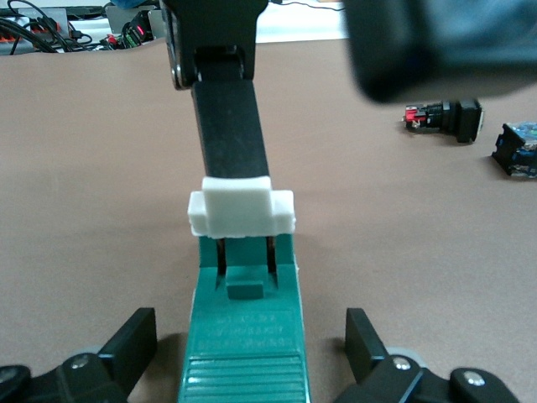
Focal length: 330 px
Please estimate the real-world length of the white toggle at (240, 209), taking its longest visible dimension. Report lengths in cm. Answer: 4.1
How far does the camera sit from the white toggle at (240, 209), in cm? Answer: 11.9
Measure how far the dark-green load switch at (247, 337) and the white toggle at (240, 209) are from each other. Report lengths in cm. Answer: 4.6
